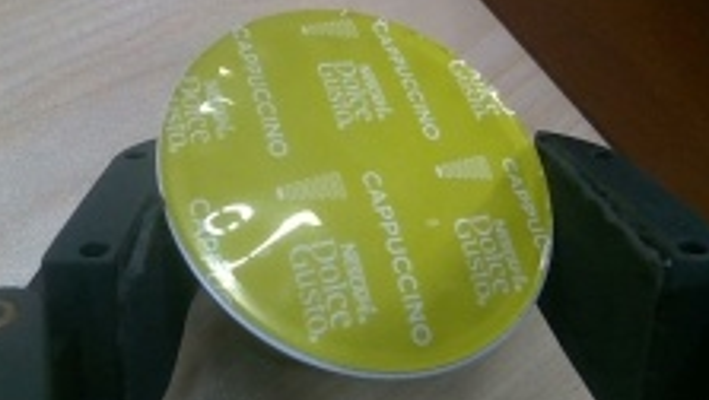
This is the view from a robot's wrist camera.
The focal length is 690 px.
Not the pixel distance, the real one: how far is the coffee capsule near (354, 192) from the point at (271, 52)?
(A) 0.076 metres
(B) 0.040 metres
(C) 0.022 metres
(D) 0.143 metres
(C)
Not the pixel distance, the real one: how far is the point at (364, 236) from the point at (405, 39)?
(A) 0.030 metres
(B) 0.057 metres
(A)
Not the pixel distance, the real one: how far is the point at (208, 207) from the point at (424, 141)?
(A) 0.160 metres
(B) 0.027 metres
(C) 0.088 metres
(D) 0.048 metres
(B)
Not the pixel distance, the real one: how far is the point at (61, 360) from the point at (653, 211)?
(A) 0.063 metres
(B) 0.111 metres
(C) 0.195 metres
(A)
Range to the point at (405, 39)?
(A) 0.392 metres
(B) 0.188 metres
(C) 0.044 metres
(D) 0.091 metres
(D)
